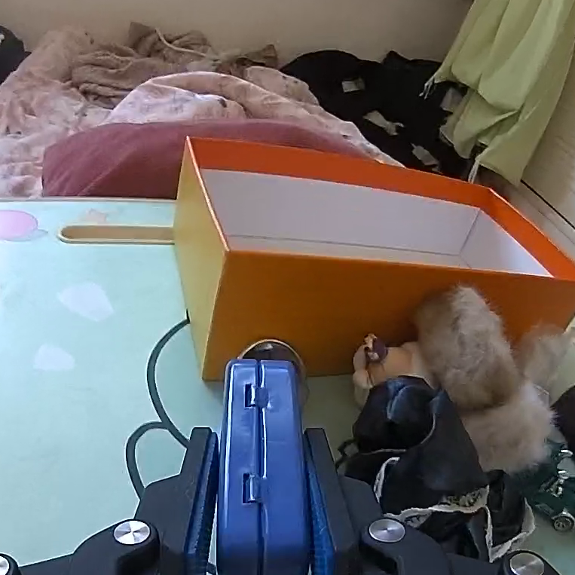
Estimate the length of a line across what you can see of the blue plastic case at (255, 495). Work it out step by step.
True span ≈ 1.8 cm
Opposite edges: (219, 494), (307, 497)
Span in the image = sqrt((307 - 219)^2 + (497 - 494)^2) = 88 px
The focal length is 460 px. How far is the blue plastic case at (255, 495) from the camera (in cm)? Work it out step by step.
Depth = focal length * true span / span in the image = 460 * 1.8 / 88 = 9.4 cm
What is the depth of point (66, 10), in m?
1.02
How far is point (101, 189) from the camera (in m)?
0.32
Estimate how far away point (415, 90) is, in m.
1.15
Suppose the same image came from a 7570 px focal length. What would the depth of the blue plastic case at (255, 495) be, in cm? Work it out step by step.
Depth = focal length * true span / span in the image = 7570 * 1.8 / 88 = 154.8 cm
